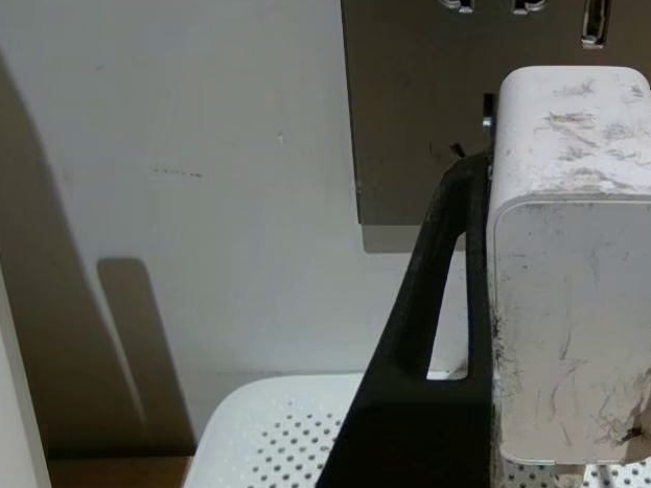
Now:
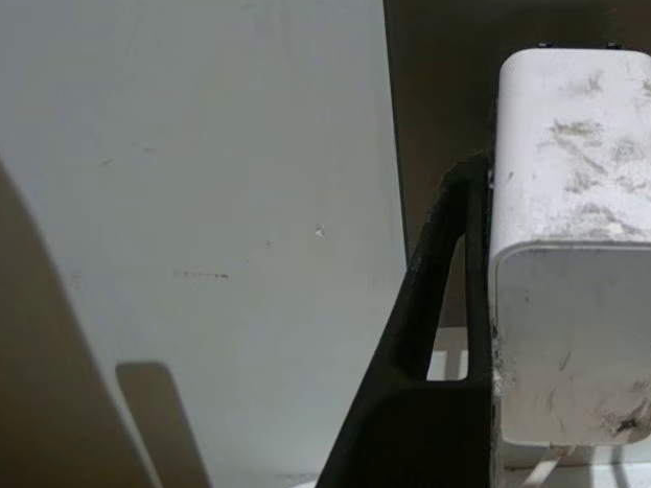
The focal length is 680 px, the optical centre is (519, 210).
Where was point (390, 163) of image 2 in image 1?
[341, 78]
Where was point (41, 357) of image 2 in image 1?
[30, 251]
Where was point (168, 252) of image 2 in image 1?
[148, 154]
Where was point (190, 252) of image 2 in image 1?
[168, 154]
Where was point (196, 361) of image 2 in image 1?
[170, 258]
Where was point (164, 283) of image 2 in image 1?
[144, 183]
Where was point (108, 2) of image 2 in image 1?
out of view
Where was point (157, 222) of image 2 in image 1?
[140, 125]
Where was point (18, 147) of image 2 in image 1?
[21, 53]
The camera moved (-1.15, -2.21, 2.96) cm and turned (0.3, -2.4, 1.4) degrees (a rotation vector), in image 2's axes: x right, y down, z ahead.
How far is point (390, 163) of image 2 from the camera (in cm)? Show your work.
Match in image 1: (341, 78)
Lens distortion: small
With the camera's turn undone = (341, 78) rotated by (-0.3, 2.4, -1.4) degrees = (368, 87)
Shift in y = 87 - 163 = -76 px
Pixels from centre = 87 - 210 = -123 px
Depth = (focal length * move down - pixels from centre * move ahead) / shift = (680 * (-2.21) - (-123) * 2.96) / (-76) = (-1502.8 - (-364.08)) / (-76) = -1138.72 / (-76) = 15.0 cm
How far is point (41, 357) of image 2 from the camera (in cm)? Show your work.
Match in image 1: (30, 251)
Lens distortion: too large to triangulate
Depth by eye ~ 17.5 cm
